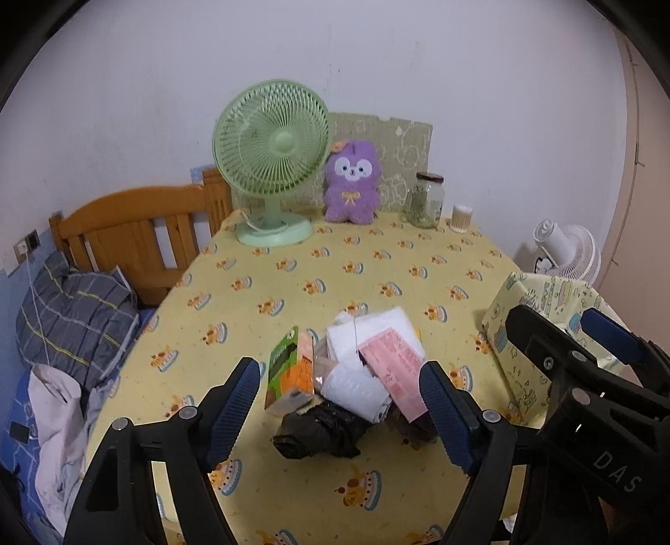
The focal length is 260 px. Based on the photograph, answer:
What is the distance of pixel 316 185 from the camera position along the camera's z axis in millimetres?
662

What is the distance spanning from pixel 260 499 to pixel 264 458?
3.9cm

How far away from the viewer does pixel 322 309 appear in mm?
349

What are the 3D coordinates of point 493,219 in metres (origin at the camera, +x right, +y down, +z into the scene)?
(0.523, -0.246, 0.725)

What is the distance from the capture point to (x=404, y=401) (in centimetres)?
18.2

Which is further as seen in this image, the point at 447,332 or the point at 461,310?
the point at 461,310

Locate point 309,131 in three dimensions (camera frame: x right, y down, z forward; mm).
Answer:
(-49, -276, 377)

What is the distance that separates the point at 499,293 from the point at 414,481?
235 mm

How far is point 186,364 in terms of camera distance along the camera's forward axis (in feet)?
0.833

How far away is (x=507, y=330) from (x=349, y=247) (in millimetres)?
422

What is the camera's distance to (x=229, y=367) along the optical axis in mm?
259

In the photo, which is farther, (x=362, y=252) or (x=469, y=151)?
(x=469, y=151)

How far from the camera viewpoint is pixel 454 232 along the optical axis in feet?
2.054

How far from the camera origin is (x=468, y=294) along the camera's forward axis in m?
0.392

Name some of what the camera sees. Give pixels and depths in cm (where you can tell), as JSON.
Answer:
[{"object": "green-and-orange packet", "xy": [291, 367], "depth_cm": 20.5}, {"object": "pillow", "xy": [76, 315]}, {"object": "black bag", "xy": [323, 432], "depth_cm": 17.0}, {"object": "desk fan", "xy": [272, 164], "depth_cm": 37.1}, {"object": "yellow tablecloth", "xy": [377, 268], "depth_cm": 44.5}, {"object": "plush bunny", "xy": [353, 182], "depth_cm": 56.7}]

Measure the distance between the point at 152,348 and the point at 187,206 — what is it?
0.527 meters

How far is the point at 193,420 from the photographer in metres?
0.062
